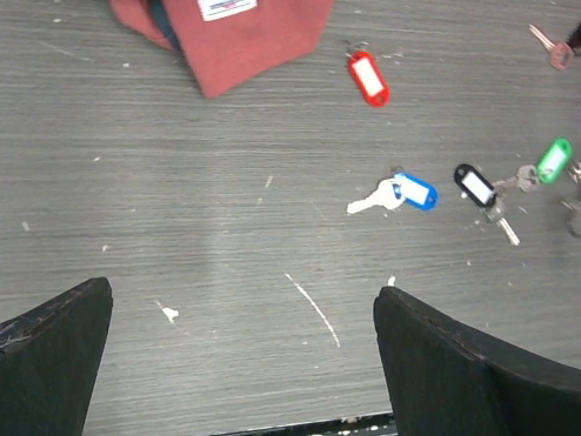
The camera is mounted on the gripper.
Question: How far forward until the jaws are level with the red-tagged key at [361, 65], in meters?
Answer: Looks like 0.270 meters.

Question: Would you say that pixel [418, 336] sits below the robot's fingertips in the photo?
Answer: Yes.

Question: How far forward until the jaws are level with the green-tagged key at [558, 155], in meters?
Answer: Looks like 0.253 meters.

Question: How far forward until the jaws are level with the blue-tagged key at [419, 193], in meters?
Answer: Looks like 0.201 meters.

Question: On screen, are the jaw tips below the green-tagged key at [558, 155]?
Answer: Yes.

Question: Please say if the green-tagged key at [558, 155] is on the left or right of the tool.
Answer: I'm going with right.

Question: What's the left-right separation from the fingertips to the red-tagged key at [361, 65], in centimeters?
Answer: Close to 9.5 centimeters right.

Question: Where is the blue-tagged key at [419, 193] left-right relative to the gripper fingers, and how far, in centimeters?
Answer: Just about 14.9 centimeters right.

